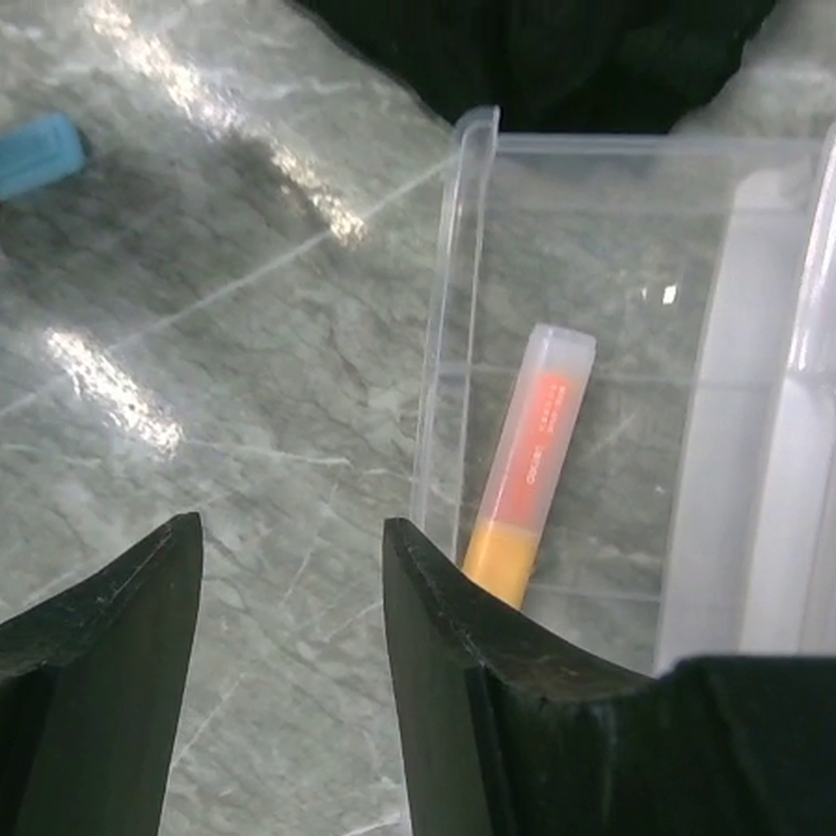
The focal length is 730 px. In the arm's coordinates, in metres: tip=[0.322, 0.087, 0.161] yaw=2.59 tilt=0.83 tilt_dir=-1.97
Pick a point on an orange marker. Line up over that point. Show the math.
Orange marker: pixel (533, 457)
Where the gripper would land: (363, 466)
Gap right in the picture: about 0.064 m
Gap up in the picture: about 0.007 m
Picture right, in the arm's axes = (cos(yaw), sin(yaw)) = (cos(2.59), sin(2.59)) = (-0.852, 0.524)
Picture up, in the arm's axes = (-sin(yaw), cos(yaw)) = (-0.524, -0.852)
Move = gap right * picture right + gap up * picture up = 0.064 * (-0.852, 0.524) + 0.007 * (-0.524, -0.852) = (-0.058, 0.028) m
Target = tip + move = (0.322, 0.087) + (-0.058, 0.028) = (0.264, 0.115) m
Distance to move = sqrt((-0.058)^2 + 0.028^2) = 0.064 m
Lined up before moving (within 0.02 m)? 0.064 >= 0.02, so no
